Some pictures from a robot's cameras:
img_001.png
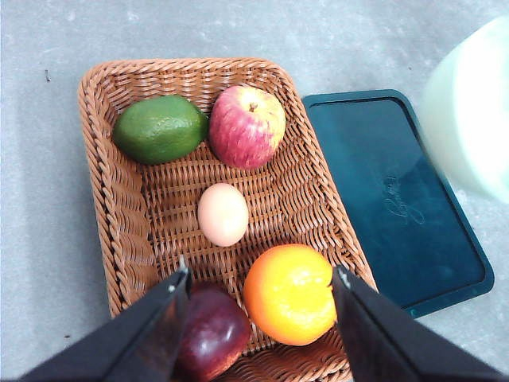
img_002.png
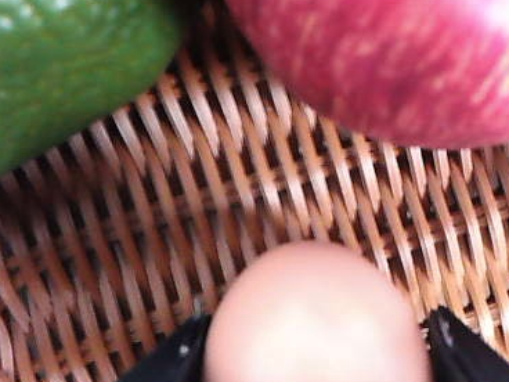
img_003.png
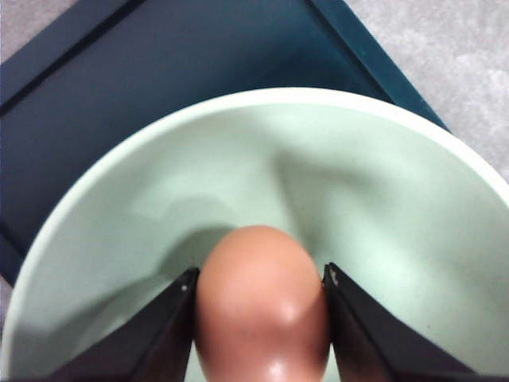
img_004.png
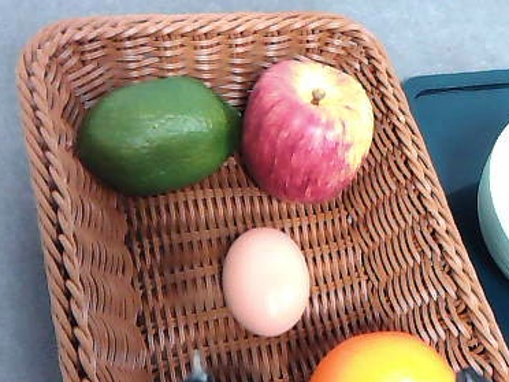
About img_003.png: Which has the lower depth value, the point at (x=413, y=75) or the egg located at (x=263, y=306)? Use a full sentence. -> The nearer to the camera, of the point at (x=413, y=75) and the egg located at (x=263, y=306), is the egg located at (x=263, y=306).
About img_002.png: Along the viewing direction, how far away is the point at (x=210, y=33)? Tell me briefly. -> The depth at the point at (x=210, y=33) is 5.0 inches.
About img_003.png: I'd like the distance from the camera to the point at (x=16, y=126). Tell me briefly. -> The point at (x=16, y=126) is at a depth of 5.3 inches.
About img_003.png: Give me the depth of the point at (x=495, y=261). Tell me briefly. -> The point at (x=495, y=261) sits 3.7 inches from the camera.
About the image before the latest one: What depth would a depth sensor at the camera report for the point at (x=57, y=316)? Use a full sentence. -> From where the picture was taken, the point at (x=57, y=316) is about 3.8 inches away.
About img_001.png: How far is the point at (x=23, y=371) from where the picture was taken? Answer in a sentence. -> The distance between the camera and the point at (x=23, y=371) comes out to 10.4 inches.
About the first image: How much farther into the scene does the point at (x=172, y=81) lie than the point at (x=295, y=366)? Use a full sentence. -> The difference in camera distance, the point at (x=172, y=81) minus the point at (x=295, y=366), is 2.9 inches.
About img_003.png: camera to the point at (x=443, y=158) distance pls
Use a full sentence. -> Along the camera's viewing axis, the point at (x=443, y=158) is 3.4 inches out.
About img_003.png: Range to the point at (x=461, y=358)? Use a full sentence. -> The photo places the point at (x=461, y=358) at a depth of 4.1 inches.
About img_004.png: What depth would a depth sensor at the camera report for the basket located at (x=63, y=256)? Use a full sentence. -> In camera coordinates, the basket located at (x=63, y=256) has a depth of 11.1 inches.
